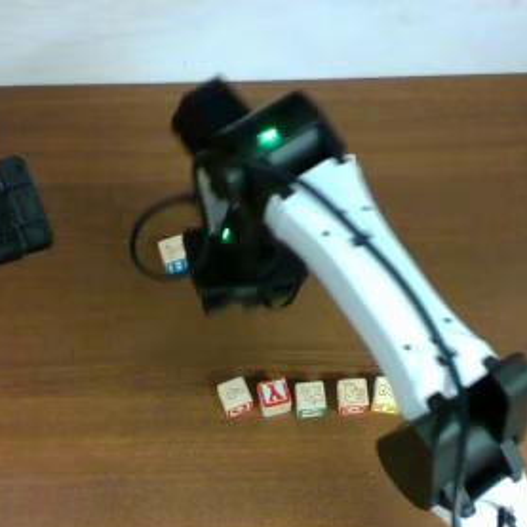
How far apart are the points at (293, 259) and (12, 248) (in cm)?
25.6
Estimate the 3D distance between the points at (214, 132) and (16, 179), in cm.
14.9
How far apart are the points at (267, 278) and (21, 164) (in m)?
0.230
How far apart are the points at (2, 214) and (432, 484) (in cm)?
34.9
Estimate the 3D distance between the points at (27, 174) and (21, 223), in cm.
3.6
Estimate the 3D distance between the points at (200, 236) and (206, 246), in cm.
1.0
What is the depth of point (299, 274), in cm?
75.8
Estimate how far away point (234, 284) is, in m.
0.737
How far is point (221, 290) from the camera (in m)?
0.732
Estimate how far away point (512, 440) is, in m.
0.616
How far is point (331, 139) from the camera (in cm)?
58.9
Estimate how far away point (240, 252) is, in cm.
70.6
